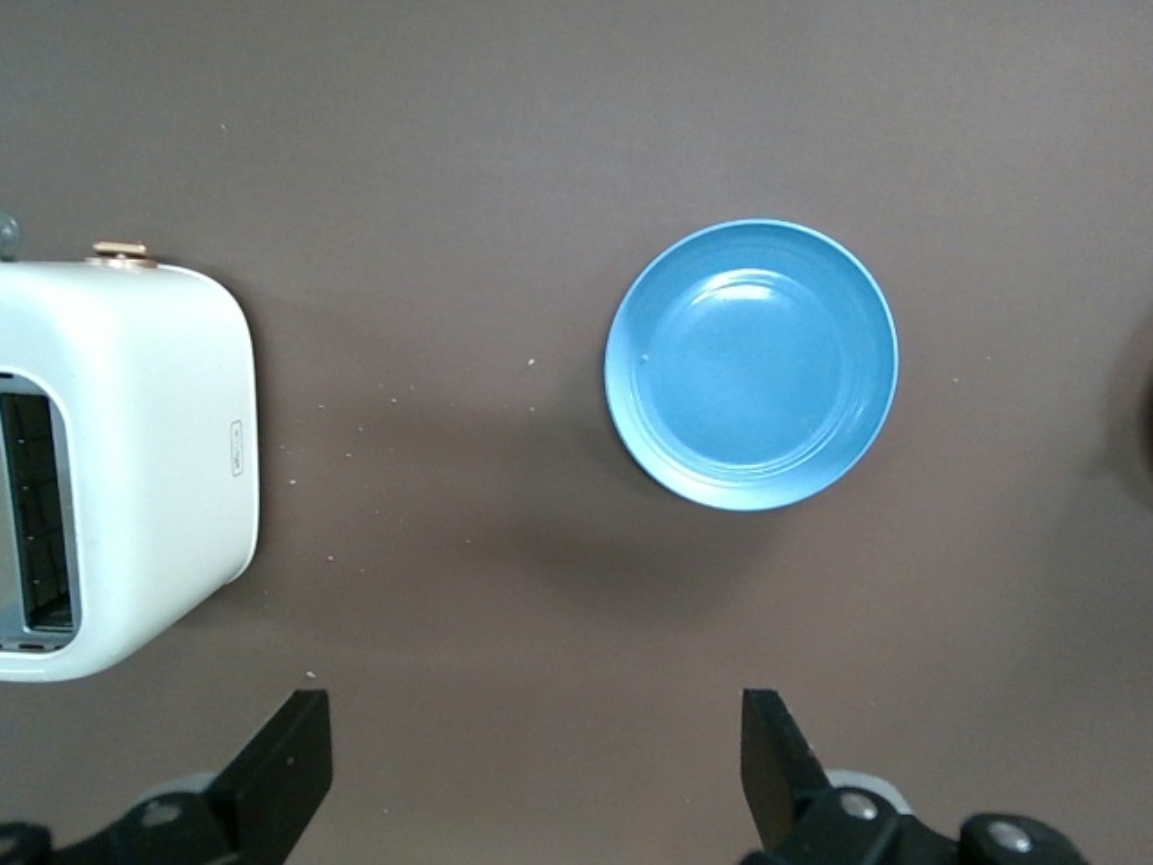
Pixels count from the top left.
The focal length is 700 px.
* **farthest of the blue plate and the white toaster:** The blue plate
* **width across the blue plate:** 19.8 centimeters
